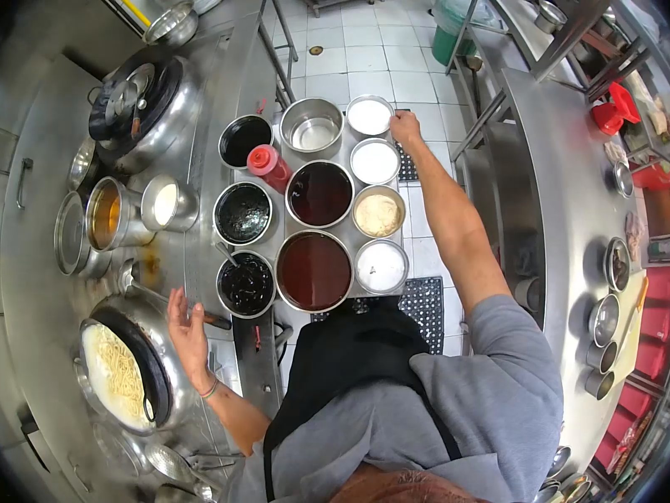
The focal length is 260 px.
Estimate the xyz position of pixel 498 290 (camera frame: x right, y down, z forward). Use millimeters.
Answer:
(208, 51, 281)

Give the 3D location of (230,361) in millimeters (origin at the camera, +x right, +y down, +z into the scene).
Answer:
(-289, 309, 631)

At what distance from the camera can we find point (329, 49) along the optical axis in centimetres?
146.0

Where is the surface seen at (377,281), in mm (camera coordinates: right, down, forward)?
(97, 69, 584)

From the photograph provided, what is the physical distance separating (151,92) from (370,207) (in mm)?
886

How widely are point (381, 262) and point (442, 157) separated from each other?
1125 millimetres

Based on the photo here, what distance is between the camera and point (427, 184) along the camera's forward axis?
0.455 m

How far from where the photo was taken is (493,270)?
30.3 cm

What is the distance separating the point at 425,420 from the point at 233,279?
20.22 inches

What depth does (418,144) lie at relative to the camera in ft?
1.569

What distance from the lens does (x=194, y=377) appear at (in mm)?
355

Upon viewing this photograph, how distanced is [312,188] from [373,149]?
2.475 feet

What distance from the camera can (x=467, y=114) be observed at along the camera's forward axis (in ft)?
4.283

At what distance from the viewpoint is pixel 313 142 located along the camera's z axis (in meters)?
0.644

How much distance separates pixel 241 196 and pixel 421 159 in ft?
1.369

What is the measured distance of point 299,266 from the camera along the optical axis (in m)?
1.330

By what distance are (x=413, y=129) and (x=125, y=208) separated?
783 millimetres

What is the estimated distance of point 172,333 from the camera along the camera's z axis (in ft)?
1.199
